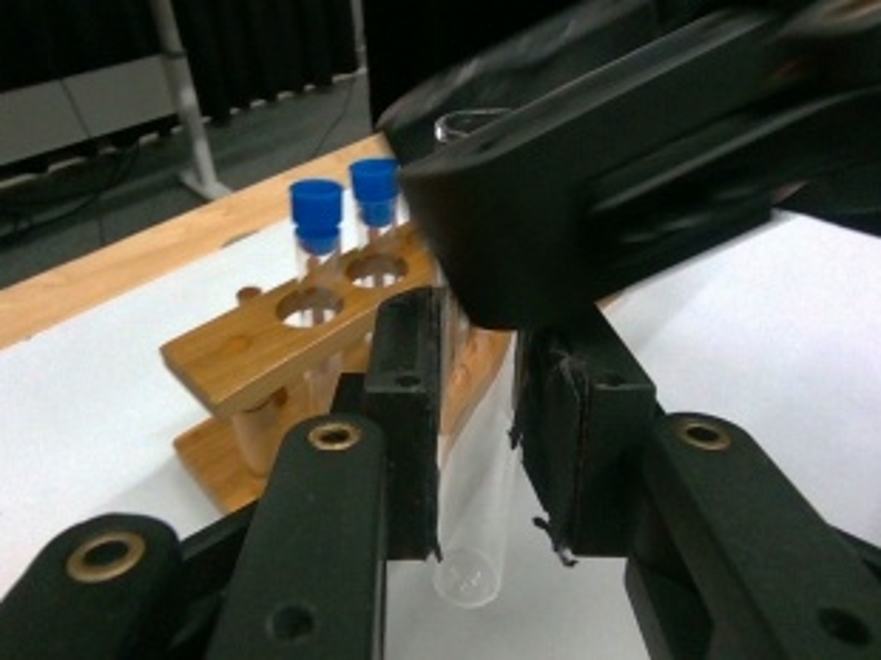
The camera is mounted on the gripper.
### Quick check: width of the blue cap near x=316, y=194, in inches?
0.5 in.

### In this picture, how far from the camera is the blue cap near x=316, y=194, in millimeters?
183 mm.

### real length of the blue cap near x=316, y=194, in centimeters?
2.1 cm.

